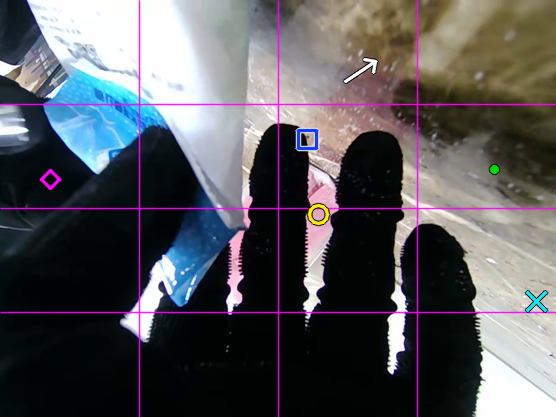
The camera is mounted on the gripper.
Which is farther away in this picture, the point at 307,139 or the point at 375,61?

The point at 307,139 is the farther one.

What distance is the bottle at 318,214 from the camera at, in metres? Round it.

It's about 0.21 m away.

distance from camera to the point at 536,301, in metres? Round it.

That's 0.14 m.

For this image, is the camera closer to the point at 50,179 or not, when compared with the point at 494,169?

No

